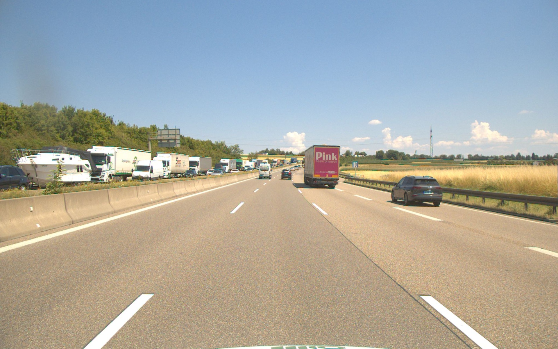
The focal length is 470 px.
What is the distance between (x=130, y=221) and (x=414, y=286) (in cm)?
988

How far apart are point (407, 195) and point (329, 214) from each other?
7.78m

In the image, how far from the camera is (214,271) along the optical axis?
7.30 m

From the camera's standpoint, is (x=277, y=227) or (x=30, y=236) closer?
(x=30, y=236)

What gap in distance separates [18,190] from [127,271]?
32.9 ft

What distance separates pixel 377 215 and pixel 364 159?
2078 inches

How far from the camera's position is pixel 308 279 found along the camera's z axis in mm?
6743

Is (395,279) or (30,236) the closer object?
(395,279)

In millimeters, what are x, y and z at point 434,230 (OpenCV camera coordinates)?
(4198, 1564, 13009)

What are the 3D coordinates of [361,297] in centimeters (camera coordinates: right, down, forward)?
(98, 150, 589)

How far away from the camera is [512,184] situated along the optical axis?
26189 mm

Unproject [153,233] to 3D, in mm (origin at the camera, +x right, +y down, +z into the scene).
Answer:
(-3220, 1455, 11618)

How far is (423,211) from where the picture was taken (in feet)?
63.4

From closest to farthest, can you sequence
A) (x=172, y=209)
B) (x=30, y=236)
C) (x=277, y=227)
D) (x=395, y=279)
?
(x=395, y=279) < (x=30, y=236) < (x=277, y=227) < (x=172, y=209)

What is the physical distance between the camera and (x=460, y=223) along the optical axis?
49.5ft

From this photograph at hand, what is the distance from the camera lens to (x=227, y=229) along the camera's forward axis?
12623 millimetres

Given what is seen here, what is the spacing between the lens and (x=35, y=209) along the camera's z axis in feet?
37.9

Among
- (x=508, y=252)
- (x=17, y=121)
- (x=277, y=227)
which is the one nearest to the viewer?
(x=508, y=252)

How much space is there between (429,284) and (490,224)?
956 centimetres

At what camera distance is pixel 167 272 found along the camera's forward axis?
7.12 meters

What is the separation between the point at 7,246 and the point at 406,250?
7.96m

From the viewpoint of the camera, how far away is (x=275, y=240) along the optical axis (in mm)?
10543

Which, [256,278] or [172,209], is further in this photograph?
[172,209]
